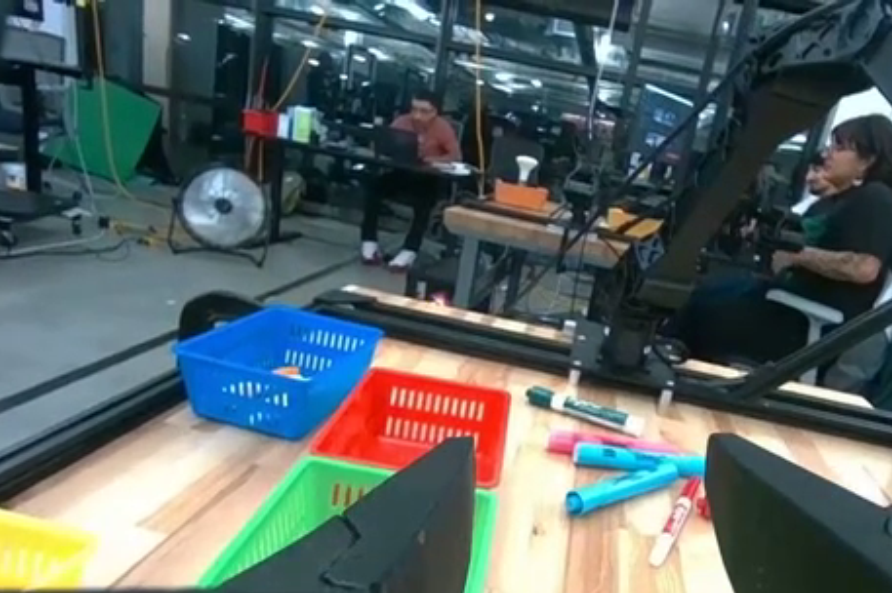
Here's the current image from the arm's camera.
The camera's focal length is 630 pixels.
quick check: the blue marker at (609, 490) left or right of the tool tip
Right
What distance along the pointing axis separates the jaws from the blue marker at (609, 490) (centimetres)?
32.0 cm
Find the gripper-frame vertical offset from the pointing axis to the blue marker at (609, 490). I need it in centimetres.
Down: 20.3 cm
